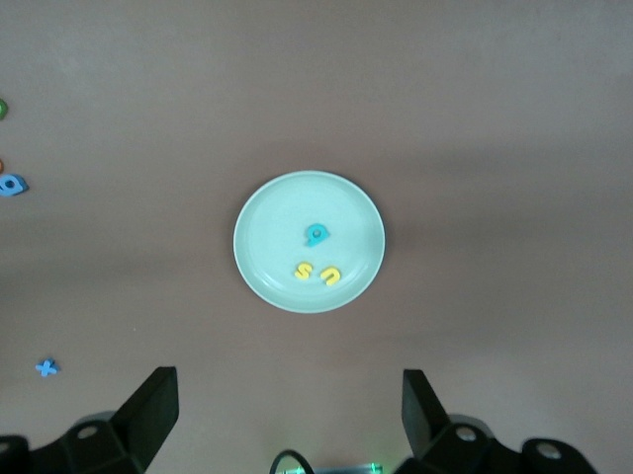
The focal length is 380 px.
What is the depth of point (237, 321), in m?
0.565
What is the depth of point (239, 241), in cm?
50.1
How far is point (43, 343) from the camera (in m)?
0.562
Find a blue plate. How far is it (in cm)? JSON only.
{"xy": [309, 237], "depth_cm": 51.8}
